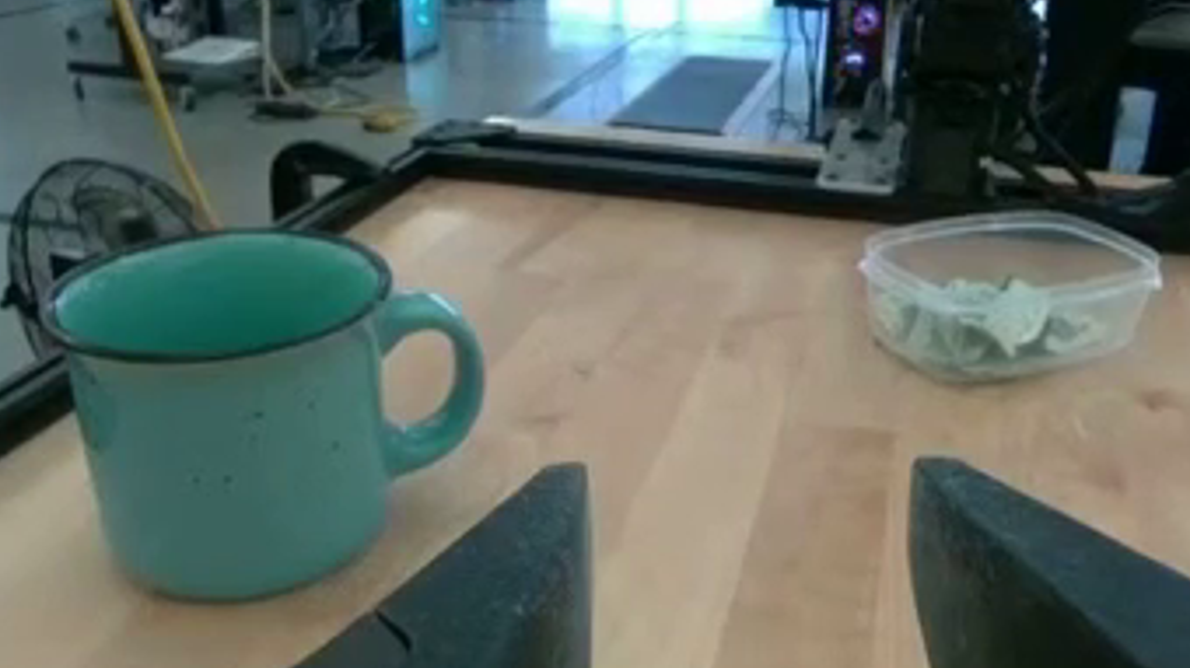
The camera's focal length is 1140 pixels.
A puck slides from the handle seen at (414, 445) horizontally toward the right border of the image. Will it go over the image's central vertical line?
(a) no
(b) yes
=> (b) yes
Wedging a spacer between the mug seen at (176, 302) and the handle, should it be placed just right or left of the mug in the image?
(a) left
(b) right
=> (b) right
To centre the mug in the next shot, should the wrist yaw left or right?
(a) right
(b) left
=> (b) left
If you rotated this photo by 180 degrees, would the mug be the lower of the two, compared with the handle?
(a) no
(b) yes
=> (b) yes
